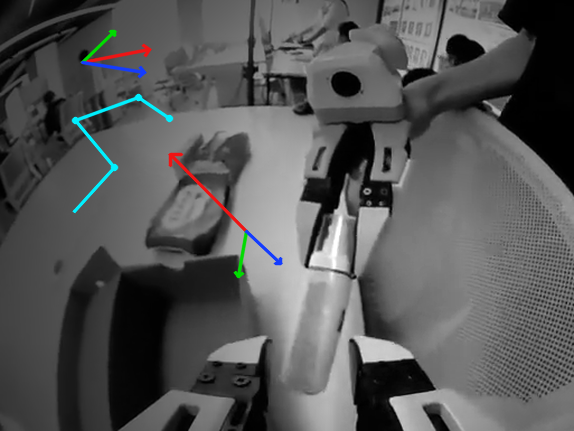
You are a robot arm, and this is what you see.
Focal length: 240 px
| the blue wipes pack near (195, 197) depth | 38.5 centimeters |
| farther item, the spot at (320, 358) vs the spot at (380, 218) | The spot at (380, 218) |
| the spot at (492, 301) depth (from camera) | 14.5 centimeters |
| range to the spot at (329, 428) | 17.9 centimeters |
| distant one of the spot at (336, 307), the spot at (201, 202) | The spot at (201, 202) |
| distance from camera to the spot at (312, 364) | 11.8 centimeters |
